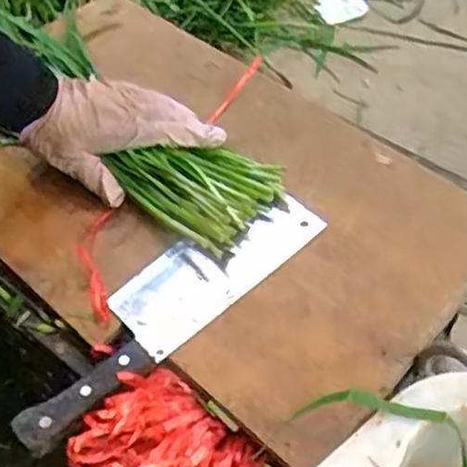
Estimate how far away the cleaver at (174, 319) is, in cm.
48.2
